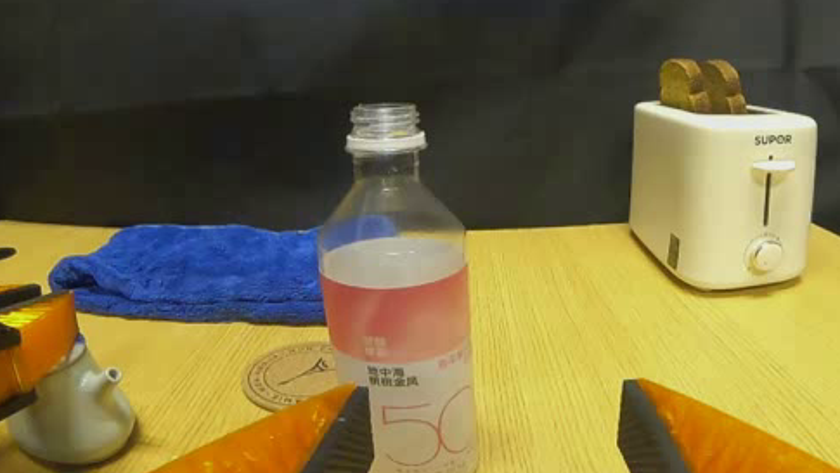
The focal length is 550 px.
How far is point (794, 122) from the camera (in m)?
0.38
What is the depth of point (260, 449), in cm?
9.9
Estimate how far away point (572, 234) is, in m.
0.61
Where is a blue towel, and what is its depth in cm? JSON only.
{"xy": [208, 274], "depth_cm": 42.3}
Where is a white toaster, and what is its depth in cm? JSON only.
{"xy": [717, 165], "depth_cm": 39.4}
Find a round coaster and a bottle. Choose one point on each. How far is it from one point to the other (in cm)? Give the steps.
Round coaster: pixel (293, 373), depth ≈ 31.0 cm
Bottle: pixel (394, 239), depth ≈ 18.0 cm
Gap in the image plane ≈ 15.5 cm
Depth gap = 31.0 - 18.0 = 13.0 cm
Total distance = sqrt(gap in the image plane^2 + depth gap^2) = sqrt(15.5^2 + 13.0^2) = 20.2 cm
